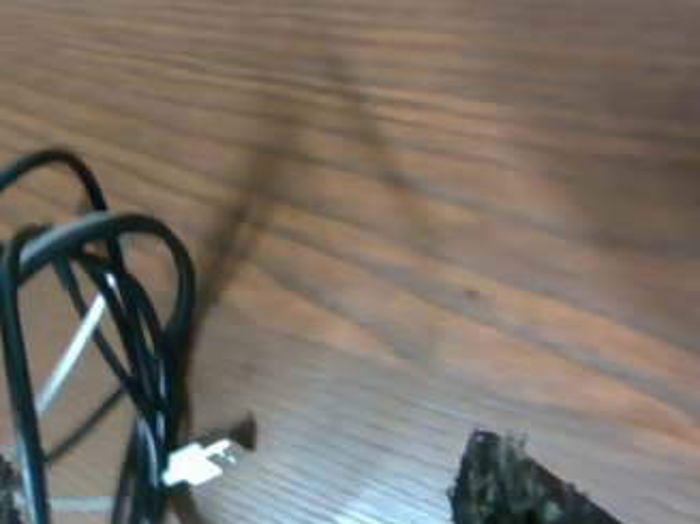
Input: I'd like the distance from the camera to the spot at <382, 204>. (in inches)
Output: 9.5 inches
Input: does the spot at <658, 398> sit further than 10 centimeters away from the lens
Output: yep
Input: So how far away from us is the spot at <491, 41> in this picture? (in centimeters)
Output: 23.8 centimeters
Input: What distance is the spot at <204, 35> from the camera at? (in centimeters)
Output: 28.0 centimeters
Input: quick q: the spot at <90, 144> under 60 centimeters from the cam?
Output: yep
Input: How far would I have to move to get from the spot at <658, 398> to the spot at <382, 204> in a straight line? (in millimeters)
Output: 98 millimeters
